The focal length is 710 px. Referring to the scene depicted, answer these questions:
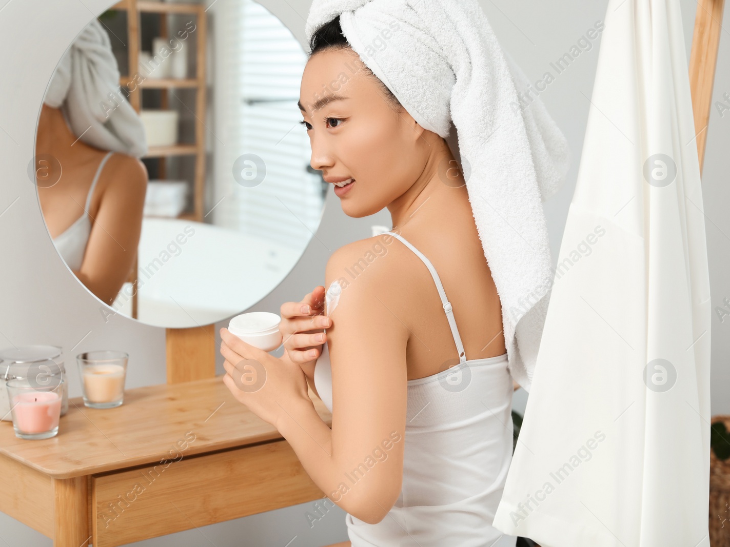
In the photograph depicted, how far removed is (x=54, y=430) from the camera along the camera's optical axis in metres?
1.18

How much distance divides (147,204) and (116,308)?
8.8 inches

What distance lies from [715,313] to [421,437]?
1.80 metres

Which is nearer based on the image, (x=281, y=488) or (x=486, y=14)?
(x=281, y=488)

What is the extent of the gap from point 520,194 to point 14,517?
98cm

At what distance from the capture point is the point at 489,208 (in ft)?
2.92

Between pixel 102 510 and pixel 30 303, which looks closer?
pixel 102 510

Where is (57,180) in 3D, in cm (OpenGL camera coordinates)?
(-58, 18, -133)

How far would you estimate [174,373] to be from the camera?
1.51 m

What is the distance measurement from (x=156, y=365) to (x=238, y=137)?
548 millimetres

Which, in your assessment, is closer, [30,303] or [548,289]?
[548,289]

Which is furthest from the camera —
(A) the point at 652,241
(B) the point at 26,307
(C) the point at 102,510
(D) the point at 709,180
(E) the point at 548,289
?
(D) the point at 709,180

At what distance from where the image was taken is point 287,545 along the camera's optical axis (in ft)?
6.14

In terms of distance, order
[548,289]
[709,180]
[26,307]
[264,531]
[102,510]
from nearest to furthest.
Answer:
[548,289]
[102,510]
[26,307]
[264,531]
[709,180]

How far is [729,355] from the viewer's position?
2.36m

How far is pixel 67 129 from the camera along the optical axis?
1.33 m

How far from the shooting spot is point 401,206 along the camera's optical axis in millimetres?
987

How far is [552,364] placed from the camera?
29.2 inches

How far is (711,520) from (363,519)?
142 cm

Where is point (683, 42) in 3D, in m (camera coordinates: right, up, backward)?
(0.34, 0.25, -0.76)

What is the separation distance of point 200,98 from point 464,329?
35.1 inches

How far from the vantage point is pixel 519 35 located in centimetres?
201

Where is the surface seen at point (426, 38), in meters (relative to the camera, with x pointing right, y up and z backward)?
(0.08, 0.29, -0.89)
